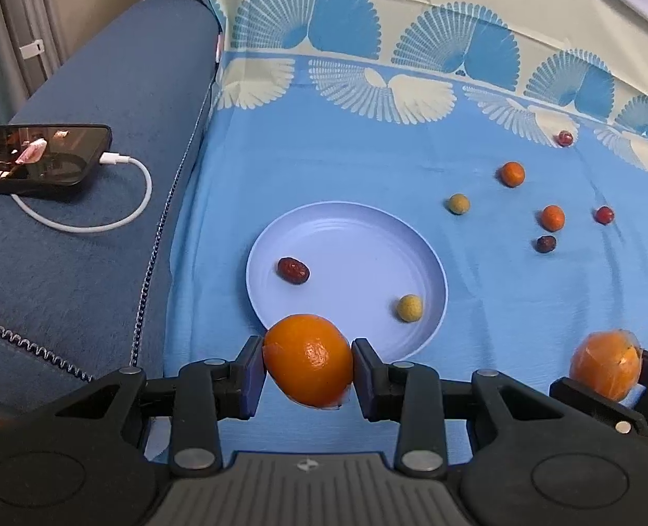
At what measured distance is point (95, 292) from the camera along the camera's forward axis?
0.24m

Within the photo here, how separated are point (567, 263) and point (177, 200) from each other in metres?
0.50

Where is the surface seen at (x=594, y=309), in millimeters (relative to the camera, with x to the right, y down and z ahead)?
(345, 62, 403)

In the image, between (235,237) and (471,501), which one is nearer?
(471,501)

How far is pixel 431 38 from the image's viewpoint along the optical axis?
615 mm

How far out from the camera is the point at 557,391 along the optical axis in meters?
0.15

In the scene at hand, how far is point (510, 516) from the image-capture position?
0.144ft

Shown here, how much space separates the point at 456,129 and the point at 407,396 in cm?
60.9

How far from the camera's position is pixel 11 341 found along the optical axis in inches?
6.79

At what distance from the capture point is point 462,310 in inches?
15.39

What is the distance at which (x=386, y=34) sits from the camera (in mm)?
608

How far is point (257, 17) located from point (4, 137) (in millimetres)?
479

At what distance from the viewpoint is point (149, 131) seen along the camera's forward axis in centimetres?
33.8

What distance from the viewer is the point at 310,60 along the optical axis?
62.9cm

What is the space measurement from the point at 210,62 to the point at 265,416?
1.730 feet

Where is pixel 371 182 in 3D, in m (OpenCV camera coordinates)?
(0.064, -0.107, 0.504)

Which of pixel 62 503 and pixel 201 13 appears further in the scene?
pixel 201 13

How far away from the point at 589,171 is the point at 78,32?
3.969 ft

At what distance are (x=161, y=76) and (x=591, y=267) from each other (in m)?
0.61

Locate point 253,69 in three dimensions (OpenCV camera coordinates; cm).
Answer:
(-12.3, -34.1, 61.3)

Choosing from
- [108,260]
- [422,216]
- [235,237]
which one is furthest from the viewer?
[422,216]

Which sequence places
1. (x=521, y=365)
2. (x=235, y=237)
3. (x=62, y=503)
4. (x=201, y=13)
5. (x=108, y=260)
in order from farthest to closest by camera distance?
(x=201, y=13)
(x=235, y=237)
(x=521, y=365)
(x=108, y=260)
(x=62, y=503)

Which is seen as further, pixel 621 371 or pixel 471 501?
pixel 621 371
